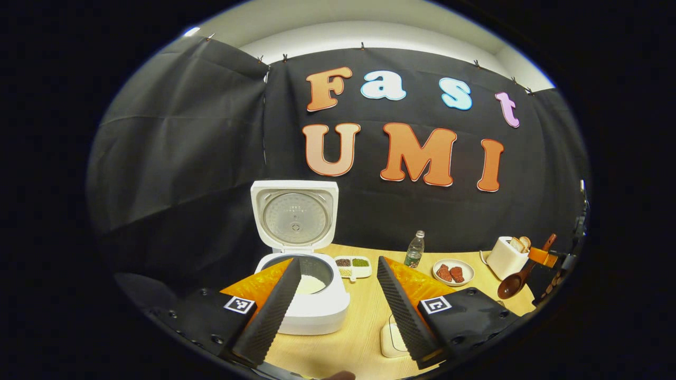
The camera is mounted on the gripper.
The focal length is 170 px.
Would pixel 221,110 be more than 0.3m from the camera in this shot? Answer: yes
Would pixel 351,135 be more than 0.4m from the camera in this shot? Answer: yes
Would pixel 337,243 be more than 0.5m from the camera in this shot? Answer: yes
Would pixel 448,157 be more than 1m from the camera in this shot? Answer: no
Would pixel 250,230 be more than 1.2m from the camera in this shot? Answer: no
